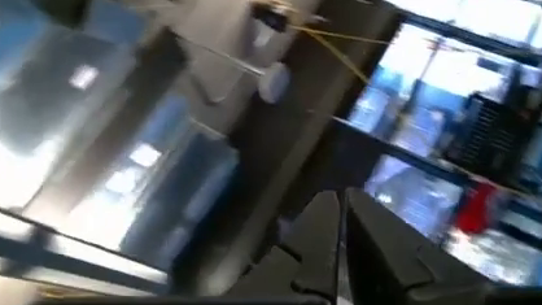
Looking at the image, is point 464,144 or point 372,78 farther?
point 372,78

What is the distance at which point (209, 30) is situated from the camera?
3107 mm

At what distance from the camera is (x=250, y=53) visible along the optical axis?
3.529 m

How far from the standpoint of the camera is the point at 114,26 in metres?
2.522

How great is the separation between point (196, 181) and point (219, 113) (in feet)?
1.945

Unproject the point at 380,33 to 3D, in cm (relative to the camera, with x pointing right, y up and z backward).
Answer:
(101.0, 109.6, -376.0)

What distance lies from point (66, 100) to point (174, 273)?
190.1 centimetres

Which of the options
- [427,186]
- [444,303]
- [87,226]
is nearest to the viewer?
[444,303]

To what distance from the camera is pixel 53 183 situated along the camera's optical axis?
2.541m

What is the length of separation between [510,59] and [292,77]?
188.9 centimetres

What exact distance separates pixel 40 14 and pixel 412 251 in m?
2.575

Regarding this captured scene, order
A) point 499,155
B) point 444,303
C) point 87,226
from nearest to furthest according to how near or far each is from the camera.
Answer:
point 444,303, point 499,155, point 87,226

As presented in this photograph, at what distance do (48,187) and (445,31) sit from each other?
3311mm

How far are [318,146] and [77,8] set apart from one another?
2.197 meters

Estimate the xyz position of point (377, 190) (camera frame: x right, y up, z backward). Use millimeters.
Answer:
(928, -324, -3586)

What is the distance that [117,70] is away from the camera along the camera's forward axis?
2630 millimetres

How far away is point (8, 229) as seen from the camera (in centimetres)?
219.1

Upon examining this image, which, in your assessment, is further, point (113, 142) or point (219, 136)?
point (219, 136)

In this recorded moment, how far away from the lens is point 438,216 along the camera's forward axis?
340.0cm

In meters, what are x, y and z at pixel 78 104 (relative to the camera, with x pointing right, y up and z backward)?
(-1.115, 0.281, -2.509)

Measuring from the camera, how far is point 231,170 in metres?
3.837

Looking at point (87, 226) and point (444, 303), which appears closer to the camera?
point (444, 303)

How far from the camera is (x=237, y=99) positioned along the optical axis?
3.592m
